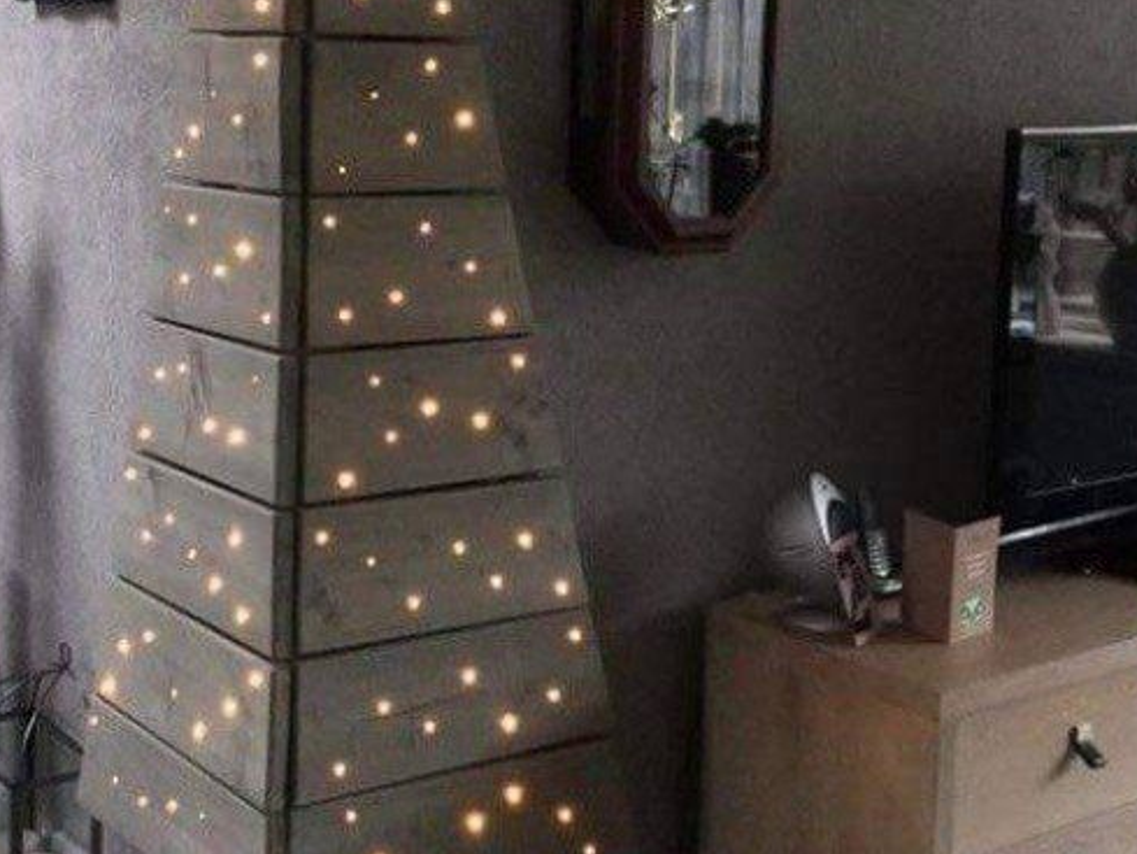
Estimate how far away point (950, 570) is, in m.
2.63
